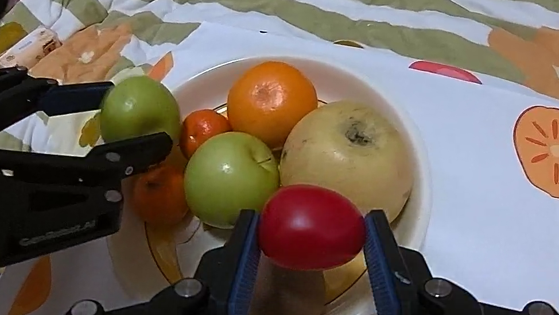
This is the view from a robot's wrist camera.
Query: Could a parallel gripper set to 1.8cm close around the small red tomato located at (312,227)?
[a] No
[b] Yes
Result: [a]
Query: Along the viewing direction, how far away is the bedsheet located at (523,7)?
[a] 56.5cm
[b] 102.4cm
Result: [a]
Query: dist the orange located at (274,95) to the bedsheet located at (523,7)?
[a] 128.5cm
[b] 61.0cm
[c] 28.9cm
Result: [b]
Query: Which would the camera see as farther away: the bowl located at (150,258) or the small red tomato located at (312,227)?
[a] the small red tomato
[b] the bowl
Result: [b]
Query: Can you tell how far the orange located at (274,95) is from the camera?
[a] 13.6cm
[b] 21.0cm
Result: [b]
